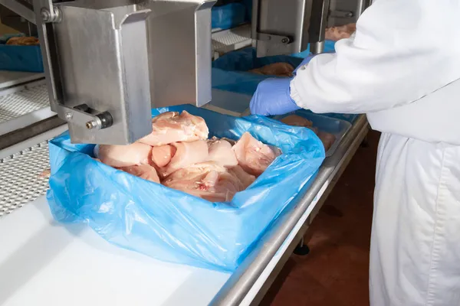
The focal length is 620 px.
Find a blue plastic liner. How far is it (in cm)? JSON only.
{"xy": [175, 209], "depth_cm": 113.0}
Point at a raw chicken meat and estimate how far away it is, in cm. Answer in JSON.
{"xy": [205, 182], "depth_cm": 127.3}
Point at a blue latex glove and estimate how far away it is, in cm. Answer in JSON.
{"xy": [273, 98], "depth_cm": 154.9}
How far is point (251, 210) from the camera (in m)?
1.135
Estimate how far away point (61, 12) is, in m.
0.973
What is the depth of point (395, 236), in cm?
154.1
